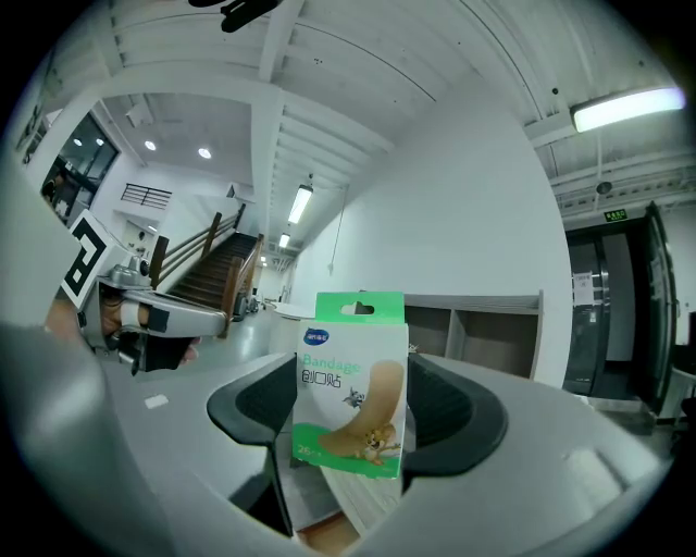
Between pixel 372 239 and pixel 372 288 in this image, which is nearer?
pixel 372 288

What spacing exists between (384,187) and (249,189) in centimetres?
642.5

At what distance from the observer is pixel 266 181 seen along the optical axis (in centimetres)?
201.7

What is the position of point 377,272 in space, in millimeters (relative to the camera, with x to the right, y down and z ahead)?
(193, -18, 1093)

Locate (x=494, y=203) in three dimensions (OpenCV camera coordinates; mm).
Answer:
(558, -275, 479)

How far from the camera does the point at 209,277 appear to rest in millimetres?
2845

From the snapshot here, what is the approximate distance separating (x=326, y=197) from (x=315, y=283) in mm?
1441

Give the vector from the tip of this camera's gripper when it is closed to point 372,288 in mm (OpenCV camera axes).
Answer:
(165, 40, 1003)

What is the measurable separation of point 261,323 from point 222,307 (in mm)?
1791

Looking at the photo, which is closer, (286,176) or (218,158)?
(286,176)

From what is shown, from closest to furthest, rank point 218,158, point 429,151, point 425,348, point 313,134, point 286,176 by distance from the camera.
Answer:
1. point 425,348
2. point 429,151
3. point 313,134
4. point 286,176
5. point 218,158

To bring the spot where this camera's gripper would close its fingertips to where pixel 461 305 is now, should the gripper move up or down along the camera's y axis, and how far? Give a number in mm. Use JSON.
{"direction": "down", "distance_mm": 41}

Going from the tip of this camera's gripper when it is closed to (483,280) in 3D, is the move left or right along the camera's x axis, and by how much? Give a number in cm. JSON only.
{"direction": "right", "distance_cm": 48.4}

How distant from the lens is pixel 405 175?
3.395ft

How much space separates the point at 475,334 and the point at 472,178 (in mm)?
658

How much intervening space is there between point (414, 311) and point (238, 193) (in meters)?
7.391

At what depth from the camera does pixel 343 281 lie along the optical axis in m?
1.576

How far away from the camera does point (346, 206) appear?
6.529ft

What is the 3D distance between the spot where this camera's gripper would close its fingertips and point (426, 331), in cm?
66.0

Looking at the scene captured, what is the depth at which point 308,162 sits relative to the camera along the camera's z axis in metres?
1.853

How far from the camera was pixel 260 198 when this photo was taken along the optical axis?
245.7 cm

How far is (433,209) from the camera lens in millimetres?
762

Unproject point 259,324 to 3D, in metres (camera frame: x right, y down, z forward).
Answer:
(-2.145, 1.182, 3.537)

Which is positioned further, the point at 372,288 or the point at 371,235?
the point at 371,235

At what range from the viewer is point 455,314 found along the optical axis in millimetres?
452

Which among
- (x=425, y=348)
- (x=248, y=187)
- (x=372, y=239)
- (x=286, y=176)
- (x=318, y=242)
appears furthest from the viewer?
(x=248, y=187)

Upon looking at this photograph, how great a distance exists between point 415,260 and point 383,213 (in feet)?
1.806
